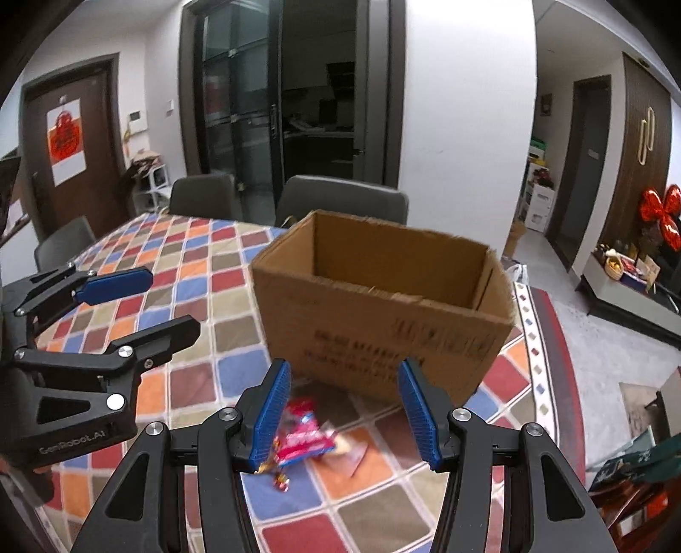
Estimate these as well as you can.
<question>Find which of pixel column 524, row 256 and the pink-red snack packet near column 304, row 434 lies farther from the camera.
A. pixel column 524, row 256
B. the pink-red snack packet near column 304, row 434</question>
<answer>A</answer>
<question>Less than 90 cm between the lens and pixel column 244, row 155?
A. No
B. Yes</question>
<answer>A</answer>
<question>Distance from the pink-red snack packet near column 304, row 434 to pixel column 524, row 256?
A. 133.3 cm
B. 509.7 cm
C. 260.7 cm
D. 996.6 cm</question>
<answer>C</answer>
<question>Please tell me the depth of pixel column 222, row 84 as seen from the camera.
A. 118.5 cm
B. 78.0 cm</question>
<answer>A</answer>
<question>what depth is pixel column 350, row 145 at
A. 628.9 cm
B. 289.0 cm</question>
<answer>B</answer>
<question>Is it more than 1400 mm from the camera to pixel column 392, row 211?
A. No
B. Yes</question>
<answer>A</answer>
